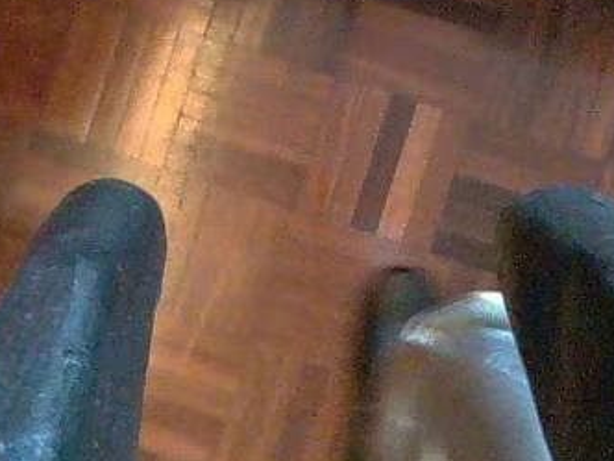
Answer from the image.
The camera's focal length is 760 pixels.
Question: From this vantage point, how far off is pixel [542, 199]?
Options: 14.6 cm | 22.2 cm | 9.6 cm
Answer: 9.6 cm

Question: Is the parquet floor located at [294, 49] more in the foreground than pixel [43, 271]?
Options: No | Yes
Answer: No

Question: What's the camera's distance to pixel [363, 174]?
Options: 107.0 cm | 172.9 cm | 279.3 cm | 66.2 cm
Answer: 66.2 cm

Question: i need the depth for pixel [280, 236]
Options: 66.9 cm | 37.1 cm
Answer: 66.9 cm

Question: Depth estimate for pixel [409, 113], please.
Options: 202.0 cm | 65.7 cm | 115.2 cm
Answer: 65.7 cm

